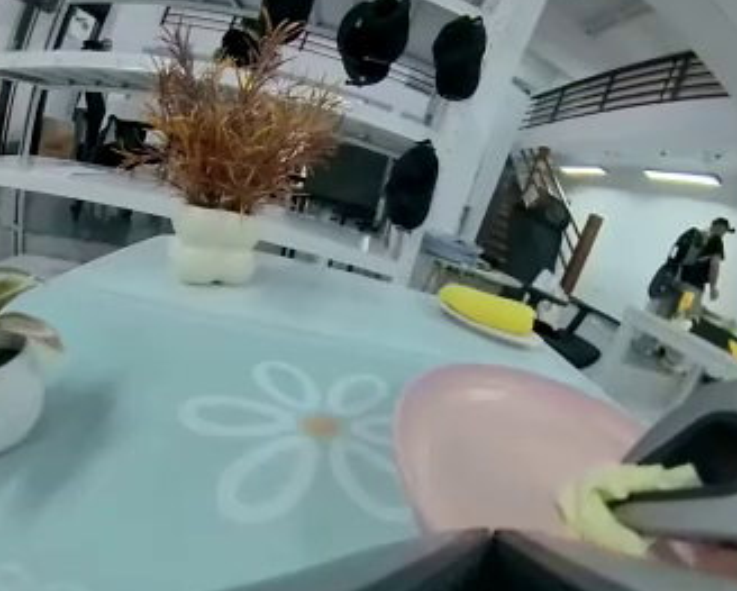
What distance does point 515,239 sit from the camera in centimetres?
151.4

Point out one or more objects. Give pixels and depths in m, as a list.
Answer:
- plate (477, 430): 0.215 m

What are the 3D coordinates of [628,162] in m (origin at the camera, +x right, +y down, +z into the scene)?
(3.498, -2.110, 3.852)

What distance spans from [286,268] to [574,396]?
419 millimetres

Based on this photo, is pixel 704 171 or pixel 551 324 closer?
pixel 551 324

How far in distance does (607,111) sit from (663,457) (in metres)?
5.038

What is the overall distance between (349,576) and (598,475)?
5.92 inches

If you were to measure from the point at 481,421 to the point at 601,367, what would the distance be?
1327 mm

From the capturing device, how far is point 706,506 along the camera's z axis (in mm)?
83

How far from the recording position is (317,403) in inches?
8.93

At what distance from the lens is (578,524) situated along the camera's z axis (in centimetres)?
12.2

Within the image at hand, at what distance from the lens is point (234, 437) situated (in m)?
0.180

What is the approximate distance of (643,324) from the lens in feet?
3.282

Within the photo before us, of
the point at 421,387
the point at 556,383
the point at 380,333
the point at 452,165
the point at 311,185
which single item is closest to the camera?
the point at 421,387

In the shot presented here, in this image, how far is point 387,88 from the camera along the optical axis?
4.682 metres

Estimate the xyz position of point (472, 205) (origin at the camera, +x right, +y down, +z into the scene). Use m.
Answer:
(1.024, -0.952, 3.378)

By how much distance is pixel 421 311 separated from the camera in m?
0.493

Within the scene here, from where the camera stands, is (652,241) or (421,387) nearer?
(421,387)
